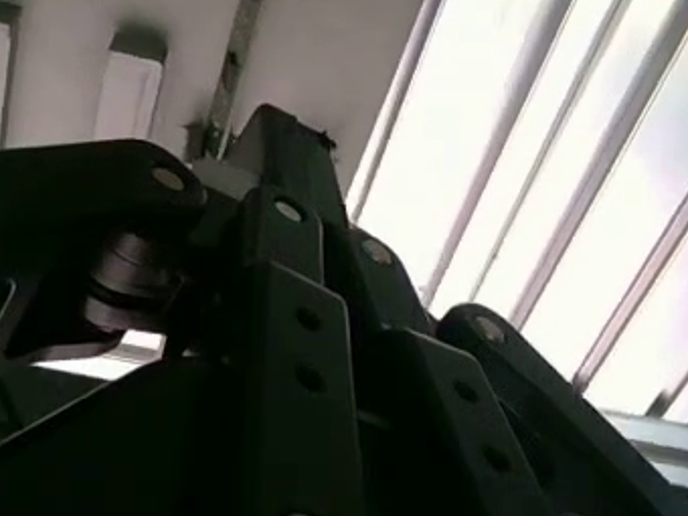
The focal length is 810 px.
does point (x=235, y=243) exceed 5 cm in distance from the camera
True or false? true
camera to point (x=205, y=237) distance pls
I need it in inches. 4.6 in
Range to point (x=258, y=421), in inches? 3.0 in
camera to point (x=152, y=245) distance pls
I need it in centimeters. 11.1 cm
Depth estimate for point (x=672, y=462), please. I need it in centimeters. 39.1 cm
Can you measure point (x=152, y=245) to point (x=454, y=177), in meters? 0.197 m
